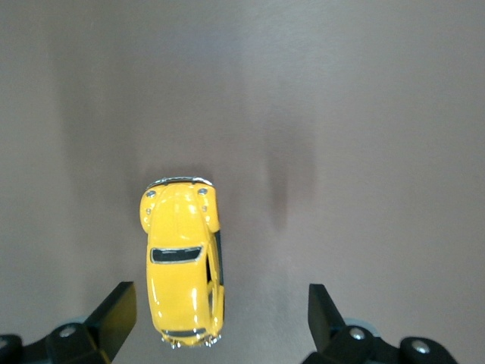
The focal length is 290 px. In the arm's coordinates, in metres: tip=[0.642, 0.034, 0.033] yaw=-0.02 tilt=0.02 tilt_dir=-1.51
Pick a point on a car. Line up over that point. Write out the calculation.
Car: pixel (184, 261)
Going straight down, the gripper lands at: (227, 265)
Error right in the image: about -0.020 m
Error up in the image: about 0.020 m
Image right, in the arm's axes = (cos(yaw), sin(yaw)) = (cos(-0.02), sin(-0.02)) = (1.000, -0.020)
Image up, in the arm's axes = (-sin(yaw), cos(yaw)) = (0.020, 1.000)
Move = error right * image right + error up * image up = -0.020 * (1.000, -0.020) + 0.020 * (0.020, 1.000) = (-0.020, 0.020) m
Goal = tip + move = (0.642, 0.034) + (-0.020, 0.020) = (0.622, 0.054) m
Distance to move = sqrt((-0.020)^2 + 0.020^2) = 0.028 m
Lined up before the move (within 0.02 m)? 0.028 >= 0.02, so no
